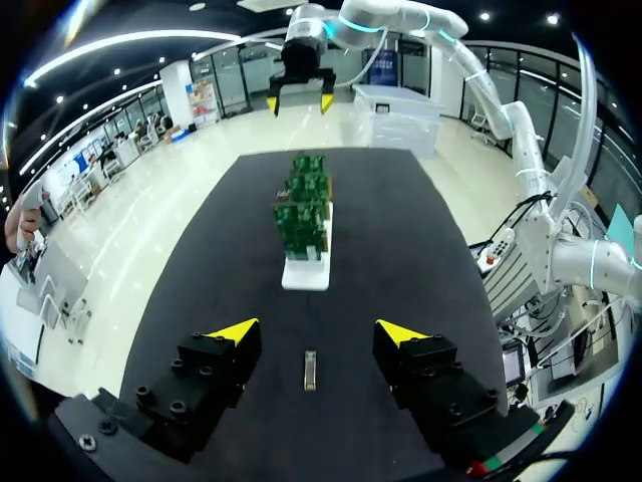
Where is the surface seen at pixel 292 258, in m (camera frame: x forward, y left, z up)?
(0.340, 0.050, -0.023)

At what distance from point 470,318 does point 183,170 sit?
3.690m

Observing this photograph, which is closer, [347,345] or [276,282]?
[347,345]

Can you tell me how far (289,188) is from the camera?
0.326m

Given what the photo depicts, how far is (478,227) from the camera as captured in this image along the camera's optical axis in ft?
4.925

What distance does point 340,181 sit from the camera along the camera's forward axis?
57.1cm

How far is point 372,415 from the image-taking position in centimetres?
20.3

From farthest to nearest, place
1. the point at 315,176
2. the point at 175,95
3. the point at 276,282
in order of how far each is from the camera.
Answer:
1. the point at 175,95
2. the point at 276,282
3. the point at 315,176

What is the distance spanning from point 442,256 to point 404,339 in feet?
1.152

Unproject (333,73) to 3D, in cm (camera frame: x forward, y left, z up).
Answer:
(31.4, -2.0, 33.4)

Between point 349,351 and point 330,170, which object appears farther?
point 330,170

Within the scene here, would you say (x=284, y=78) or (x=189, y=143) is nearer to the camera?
(x=284, y=78)

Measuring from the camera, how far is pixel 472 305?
293 mm

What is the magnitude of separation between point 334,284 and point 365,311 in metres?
0.070

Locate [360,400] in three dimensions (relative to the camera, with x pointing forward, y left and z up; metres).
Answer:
(0.220, -0.049, -0.205)

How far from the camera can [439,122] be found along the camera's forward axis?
6.079 feet

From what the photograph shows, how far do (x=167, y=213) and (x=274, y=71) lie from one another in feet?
14.602

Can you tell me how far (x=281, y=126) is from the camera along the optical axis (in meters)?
3.446

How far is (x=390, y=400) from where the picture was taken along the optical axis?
215 millimetres

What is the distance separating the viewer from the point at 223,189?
1.952 feet

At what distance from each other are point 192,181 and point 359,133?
2.313 m

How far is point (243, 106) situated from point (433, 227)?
5972 mm

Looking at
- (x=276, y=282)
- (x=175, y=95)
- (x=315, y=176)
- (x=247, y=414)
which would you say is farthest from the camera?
(x=175, y=95)
